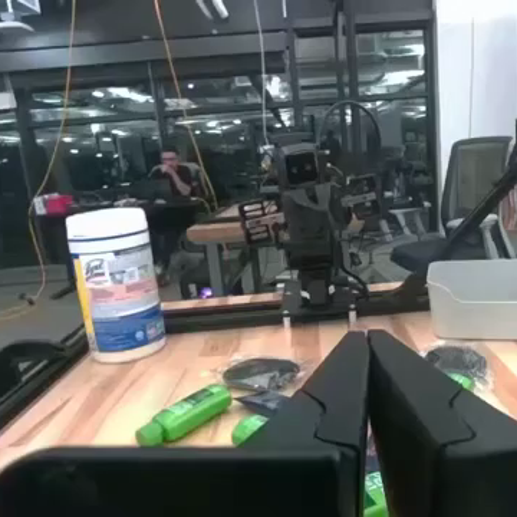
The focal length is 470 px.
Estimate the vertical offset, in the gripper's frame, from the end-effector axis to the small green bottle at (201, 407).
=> Down: 249 millimetres.
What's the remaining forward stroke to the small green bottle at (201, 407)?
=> Roughly 304 millimetres.
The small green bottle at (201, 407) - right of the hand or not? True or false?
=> False
